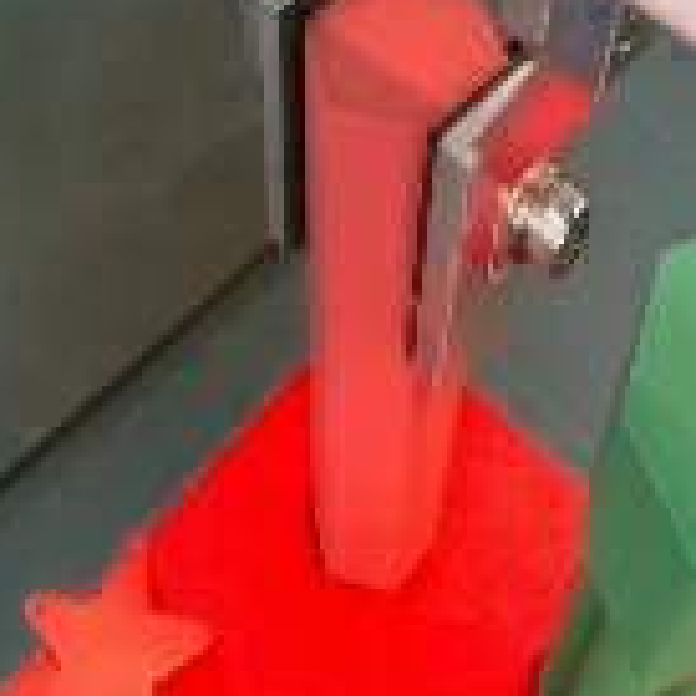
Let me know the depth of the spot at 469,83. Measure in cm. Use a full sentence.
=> Looking through the camera, the spot at 469,83 is about 12.1 centimeters away.
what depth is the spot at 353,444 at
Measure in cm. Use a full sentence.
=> The range from the camera to the spot at 353,444 is 16.4 centimeters.
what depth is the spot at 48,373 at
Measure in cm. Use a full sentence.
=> The estimated depth of the spot at 48,373 from the camera is 27.6 centimeters.
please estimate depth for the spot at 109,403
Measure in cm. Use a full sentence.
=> The spot at 109,403 sits 29.0 centimeters from the camera.
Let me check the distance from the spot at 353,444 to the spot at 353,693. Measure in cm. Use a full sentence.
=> Measured point to point, the spot at 353,444 and the spot at 353,693 are 5.2 centimeters apart.
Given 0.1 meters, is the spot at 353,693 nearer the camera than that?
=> Nope
